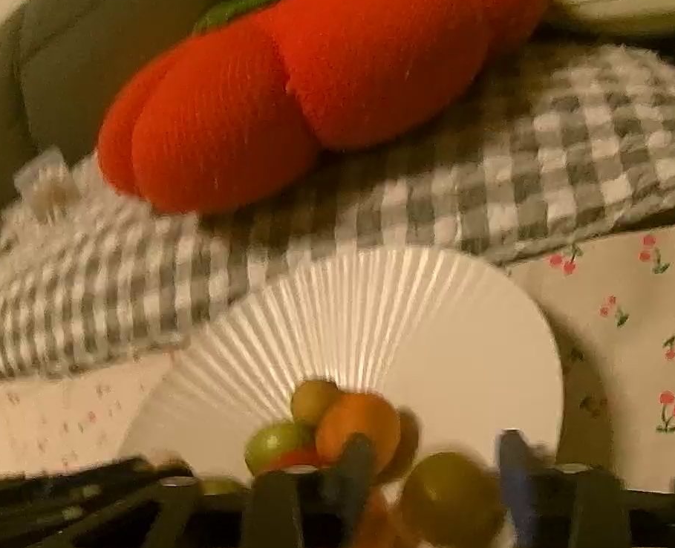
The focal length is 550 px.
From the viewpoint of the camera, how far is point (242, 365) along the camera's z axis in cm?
29.1

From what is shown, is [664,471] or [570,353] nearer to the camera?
[664,471]

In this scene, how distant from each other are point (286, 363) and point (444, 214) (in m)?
0.117

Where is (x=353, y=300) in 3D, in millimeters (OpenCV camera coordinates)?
(8, 13, 281)

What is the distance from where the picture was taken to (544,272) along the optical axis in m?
0.253

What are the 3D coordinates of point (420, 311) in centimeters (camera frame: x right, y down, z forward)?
(3.8, 1.7, 25.4)

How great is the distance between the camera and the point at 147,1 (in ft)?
2.754

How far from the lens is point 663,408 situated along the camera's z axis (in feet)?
0.607

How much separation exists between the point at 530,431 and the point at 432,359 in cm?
7.6

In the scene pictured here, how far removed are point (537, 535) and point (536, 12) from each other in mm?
353

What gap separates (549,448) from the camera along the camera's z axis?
15.1cm

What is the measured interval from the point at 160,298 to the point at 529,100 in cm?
28.3

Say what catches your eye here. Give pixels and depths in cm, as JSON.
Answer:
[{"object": "plate", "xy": [437, 319], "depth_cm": 24.5}, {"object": "blurred green fruit", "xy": [453, 505], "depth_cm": 13.9}]

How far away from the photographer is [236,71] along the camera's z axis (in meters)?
0.313

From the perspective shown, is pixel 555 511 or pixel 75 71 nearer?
pixel 555 511

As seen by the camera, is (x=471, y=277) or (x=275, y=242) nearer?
(x=471, y=277)

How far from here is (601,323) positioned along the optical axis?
0.226 metres

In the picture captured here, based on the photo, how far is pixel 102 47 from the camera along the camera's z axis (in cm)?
90.1
